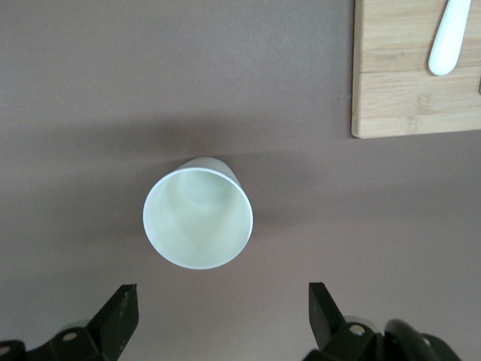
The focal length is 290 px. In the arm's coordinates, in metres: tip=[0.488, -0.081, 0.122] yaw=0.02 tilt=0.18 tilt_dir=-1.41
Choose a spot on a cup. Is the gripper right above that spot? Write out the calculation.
Cup: at (198, 210)
Going straight down, the gripper lands at: (225, 217)
Error right in the picture ≈ -0.026 m
Error up in the picture ≈ 0.001 m
Picture right, in the arm's axes = (cos(yaw), sin(yaw)) = (cos(0.02), sin(0.02)) = (1.000, 0.020)
Picture up, in the arm's axes = (-sin(yaw), cos(yaw)) = (-0.020, 1.000)
Move = error right × picture right + error up × picture up = -0.026 × (1.000, 0.020) + 0.001 × (-0.020, 1.000) = (-0.026, 0.000) m
New position = tip + move = (0.488, -0.081) + (-0.026, 0.000) = (0.462, -0.081) m
Distance to move = √((-0.026)² + 0.000²) = 0.026 m
Lined up (within 0.02 m)? 0.026 ≥ 0.02, so no
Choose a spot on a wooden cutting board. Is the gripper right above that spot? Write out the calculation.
Wooden cutting board: at (400, 99)
Going straight down, the gripper lands at: (225, 217)
Error right in the picture ≈ 0.155 m
Error up in the picture ≈ 0.099 m
Picture right, in the arm's axes = (cos(yaw), sin(yaw)) = (cos(0.02), sin(0.02)) = (1.000, 0.020)
Picture up, in the arm's axes = (-sin(yaw), cos(yaw)) = (-0.020, 1.000)
Move = error right × picture right + error up × picture up = 0.155 × (1.000, 0.020) + 0.099 × (-0.020, 1.000) = (0.153, 0.102) m
New position = tip + move = (0.488, -0.081) + (0.153, 0.102) = (0.641, 0.021) m
Distance to move = √(0.153² + 0.102²) = 0.184 m
Lined up (within 0.02 m)? 0.184 ≥ 0.02, so no
